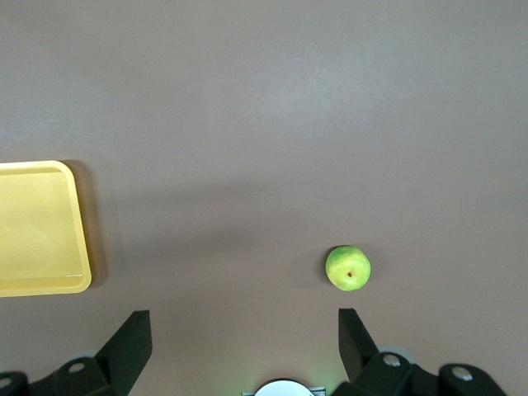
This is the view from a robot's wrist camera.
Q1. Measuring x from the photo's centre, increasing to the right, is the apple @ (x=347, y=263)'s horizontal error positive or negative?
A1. Positive.

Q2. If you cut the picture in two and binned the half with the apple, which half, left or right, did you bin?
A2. Right.

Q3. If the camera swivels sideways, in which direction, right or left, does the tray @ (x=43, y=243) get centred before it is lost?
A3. Left.

